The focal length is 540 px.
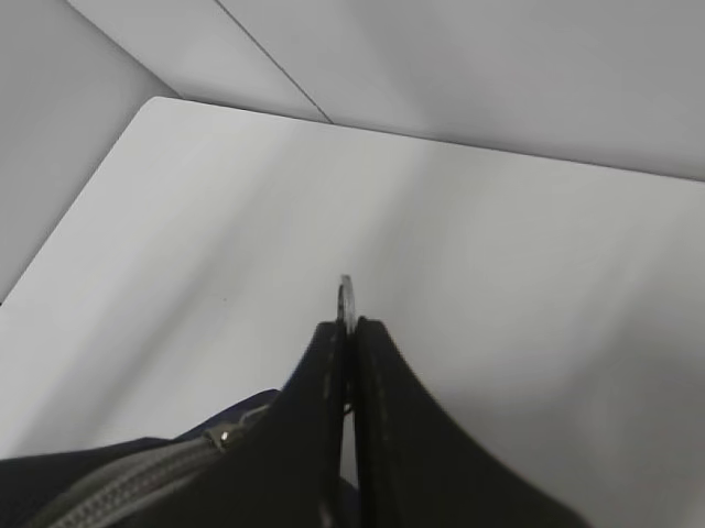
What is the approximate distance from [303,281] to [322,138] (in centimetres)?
13.2

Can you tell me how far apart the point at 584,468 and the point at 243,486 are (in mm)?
184

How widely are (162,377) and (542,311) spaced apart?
0.979 feet

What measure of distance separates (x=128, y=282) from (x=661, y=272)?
0.47 meters

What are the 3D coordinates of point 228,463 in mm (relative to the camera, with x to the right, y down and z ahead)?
(-16, 28, 68)

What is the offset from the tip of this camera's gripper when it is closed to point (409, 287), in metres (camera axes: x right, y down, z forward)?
(0.032, 0.000, 0.190)

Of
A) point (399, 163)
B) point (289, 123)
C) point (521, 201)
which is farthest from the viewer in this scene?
point (289, 123)

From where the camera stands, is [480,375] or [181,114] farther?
[181,114]

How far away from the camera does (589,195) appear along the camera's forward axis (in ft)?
0.88

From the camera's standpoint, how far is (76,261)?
0.64 metres

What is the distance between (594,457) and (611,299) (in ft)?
0.22

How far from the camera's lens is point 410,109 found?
1.124 ft

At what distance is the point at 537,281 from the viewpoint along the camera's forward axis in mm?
263

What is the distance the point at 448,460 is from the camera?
69 millimetres

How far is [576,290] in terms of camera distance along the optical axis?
0.25 meters

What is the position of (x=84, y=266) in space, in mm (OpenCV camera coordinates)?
(-308, 26, 619)

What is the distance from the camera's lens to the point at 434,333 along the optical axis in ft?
0.93

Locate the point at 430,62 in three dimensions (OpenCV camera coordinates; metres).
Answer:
(0.039, -0.093, 0.278)

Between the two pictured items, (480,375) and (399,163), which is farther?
(399,163)

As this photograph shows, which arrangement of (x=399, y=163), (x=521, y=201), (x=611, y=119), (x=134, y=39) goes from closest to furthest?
(x=611, y=119), (x=521, y=201), (x=399, y=163), (x=134, y=39)

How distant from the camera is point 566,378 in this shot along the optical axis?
0.23m

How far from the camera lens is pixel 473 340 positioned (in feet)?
0.88

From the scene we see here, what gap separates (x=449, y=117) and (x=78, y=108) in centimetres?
57.6

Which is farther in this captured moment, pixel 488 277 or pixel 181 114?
pixel 181 114

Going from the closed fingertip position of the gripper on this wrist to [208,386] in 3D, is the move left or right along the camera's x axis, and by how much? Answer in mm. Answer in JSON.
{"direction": "left", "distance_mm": 102}

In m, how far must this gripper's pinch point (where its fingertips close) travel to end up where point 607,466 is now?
0.14

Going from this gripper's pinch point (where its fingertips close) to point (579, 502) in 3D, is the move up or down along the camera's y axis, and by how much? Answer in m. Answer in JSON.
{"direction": "down", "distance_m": 0.071}
